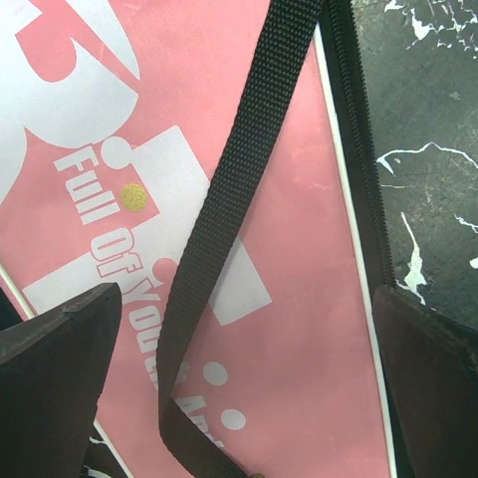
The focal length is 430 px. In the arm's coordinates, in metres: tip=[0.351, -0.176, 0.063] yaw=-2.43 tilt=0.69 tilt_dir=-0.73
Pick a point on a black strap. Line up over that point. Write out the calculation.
Black strap: pixel (205, 455)
Spot straight below the gripper: (254, 271)
Gap right in the picture ≈ -0.024 m
Gap up in the picture ≈ -0.090 m
Picture right, in the arm's axes = (cos(yaw), sin(yaw)) = (cos(-2.43), sin(-2.43)) = (-0.757, -0.653)
Picture up, in the arm's axes = (-sin(yaw), cos(yaw)) = (0.653, -0.757)
Move = gap right · picture right + gap up · picture up = -0.024 · (-0.757, -0.653) + (-0.090) · (0.653, -0.757) = (-0.041, 0.084) m
New position = tip + move = (0.351, -0.176) + (-0.041, 0.084) = (0.310, -0.092) m
Distance to move = √((-0.041)² + 0.084²) = 0.093 m
Lined up to begin with (within 0.02 m)? 0.093 ≥ 0.02, so no
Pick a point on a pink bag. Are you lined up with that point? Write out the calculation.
Pink bag: pixel (59, 102)
Spot straight below the gripper: (254, 271)
Gap right in the picture ≈ -0.079 m
Gap up in the picture ≈ 0.068 m
Picture right, in the arm's axes = (cos(yaw), sin(yaw)) = (cos(-2.43), sin(-2.43)) = (-0.757, -0.653)
Picture up, in the arm's axes = (-sin(yaw), cos(yaw)) = (0.653, -0.757)
Move = gap right · picture right + gap up · picture up = -0.079 · (-0.757, -0.653) + 0.068 · (0.653, -0.757) = (0.104, 0.000) m
New position = tip + move = (0.351, -0.176) + (0.104, 0.000) = (0.455, -0.176) m
Distance to move = √(0.104² + 0.000²) = 0.104 m
Lined up (within 0.02 m)? 0.104 ≥ 0.02, so no
